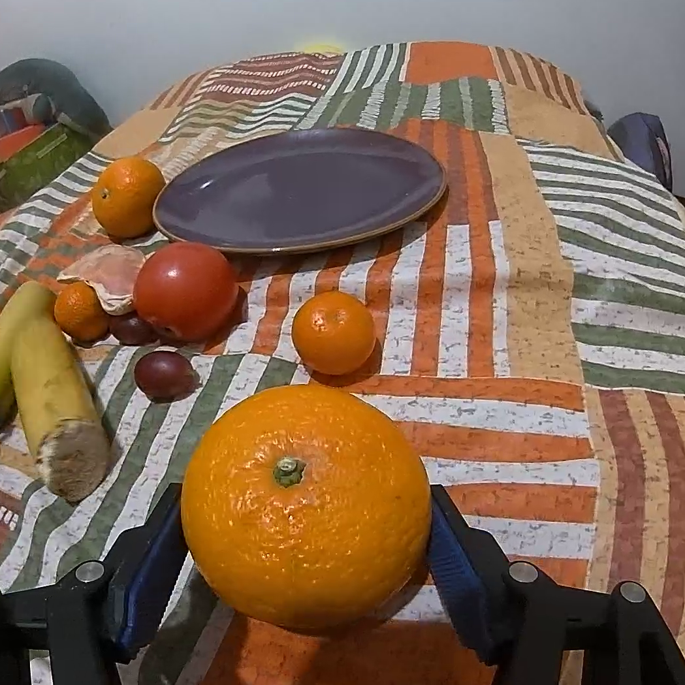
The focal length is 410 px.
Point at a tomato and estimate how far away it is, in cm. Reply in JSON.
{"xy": [186, 290], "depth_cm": 16.7}
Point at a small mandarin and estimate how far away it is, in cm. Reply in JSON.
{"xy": [80, 310], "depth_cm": 19.6}
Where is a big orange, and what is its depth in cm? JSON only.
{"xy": [305, 506], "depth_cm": 8.2}
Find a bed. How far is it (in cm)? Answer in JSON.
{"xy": [642, 366], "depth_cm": 13.2}
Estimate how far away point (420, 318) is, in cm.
17.2
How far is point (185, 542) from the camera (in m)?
0.101
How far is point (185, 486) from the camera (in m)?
0.097
